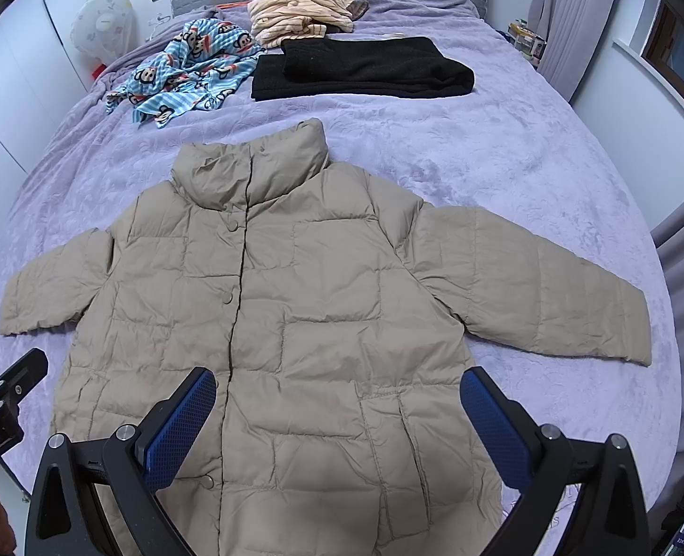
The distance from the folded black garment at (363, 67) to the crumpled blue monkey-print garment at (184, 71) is 46 cm.
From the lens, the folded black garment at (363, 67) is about 52 cm away.
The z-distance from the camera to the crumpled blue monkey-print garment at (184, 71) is 52 cm.
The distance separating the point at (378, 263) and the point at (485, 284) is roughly 12 cm.
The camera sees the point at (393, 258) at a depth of 32 cm.
